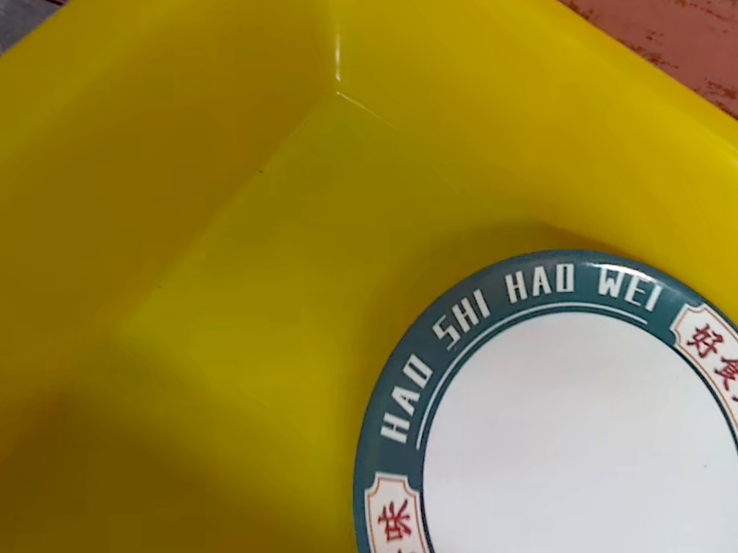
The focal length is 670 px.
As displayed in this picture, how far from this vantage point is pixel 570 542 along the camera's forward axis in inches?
9.18

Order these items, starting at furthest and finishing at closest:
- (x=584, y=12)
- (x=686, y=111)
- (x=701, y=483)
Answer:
(x=584, y=12) > (x=701, y=483) > (x=686, y=111)

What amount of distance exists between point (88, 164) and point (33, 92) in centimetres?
2.3

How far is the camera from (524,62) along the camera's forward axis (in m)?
0.257

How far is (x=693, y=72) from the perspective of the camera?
0.284 m

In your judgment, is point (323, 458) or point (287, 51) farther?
point (287, 51)

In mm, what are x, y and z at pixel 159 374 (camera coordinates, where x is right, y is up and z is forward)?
(-70, -34, 267)

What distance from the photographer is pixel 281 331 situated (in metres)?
0.276

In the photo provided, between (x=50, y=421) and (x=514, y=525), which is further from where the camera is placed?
(x=50, y=421)

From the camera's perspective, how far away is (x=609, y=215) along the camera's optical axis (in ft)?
0.911

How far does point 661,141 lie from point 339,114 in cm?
14.4

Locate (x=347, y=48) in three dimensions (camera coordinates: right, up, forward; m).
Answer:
(-0.004, 0.088, 0.301)

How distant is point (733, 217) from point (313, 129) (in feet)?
0.592

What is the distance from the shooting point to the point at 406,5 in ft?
0.887

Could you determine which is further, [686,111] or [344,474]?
[344,474]

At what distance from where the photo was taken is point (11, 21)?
1.104ft

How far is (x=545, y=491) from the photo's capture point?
0.241m

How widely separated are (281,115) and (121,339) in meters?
0.101

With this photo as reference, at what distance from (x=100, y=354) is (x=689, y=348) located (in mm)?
225

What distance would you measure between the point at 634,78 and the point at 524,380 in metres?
0.113

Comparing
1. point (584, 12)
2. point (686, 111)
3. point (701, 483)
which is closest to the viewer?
point (686, 111)

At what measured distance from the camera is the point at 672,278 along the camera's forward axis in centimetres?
26.8

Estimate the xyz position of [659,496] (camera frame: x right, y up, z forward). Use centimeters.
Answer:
(11.4, -8.1, 24.2)
